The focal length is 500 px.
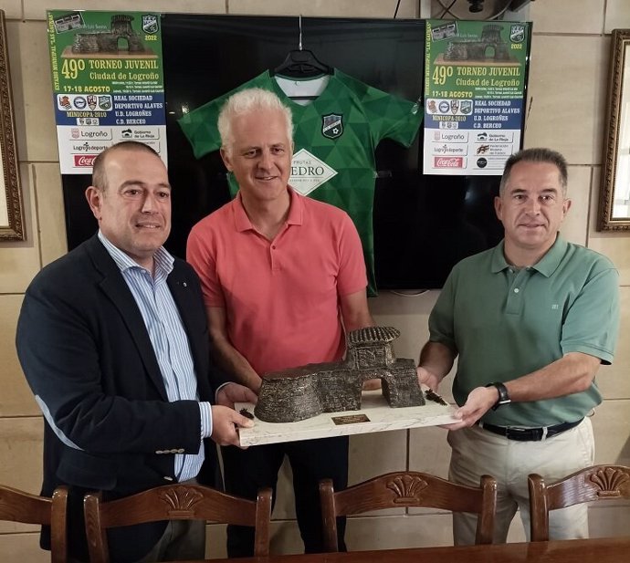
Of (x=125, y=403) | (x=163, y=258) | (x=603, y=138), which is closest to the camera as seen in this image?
(x=125, y=403)

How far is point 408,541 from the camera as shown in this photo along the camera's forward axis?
246 centimetres

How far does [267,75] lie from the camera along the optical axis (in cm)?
199

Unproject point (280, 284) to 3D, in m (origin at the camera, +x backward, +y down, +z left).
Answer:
(-1.71, 0.01, 0.12)

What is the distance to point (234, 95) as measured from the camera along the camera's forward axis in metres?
1.85

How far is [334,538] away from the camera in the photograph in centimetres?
132

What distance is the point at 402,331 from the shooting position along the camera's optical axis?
2270 mm

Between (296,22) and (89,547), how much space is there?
73.7 inches

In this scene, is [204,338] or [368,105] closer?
[204,338]

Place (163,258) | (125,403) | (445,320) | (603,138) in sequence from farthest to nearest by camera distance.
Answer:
(603,138)
(445,320)
(163,258)
(125,403)

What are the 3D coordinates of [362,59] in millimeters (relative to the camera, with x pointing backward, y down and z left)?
(-2004, -881, -190)

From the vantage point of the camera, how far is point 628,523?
2.49m

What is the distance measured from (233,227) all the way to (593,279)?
46.1 inches

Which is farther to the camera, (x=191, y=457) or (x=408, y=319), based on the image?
(x=408, y=319)

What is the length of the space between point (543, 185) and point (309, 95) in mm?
979

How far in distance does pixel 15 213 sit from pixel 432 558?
192cm

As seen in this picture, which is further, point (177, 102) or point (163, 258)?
point (177, 102)

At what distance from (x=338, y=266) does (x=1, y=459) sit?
1724 millimetres

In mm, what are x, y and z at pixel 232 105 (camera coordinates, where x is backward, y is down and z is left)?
(-1680, -587, 275)

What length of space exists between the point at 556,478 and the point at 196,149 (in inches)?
68.7

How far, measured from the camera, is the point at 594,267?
5.12 ft

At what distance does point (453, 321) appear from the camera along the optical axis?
1.78 meters

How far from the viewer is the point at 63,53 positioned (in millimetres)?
1907
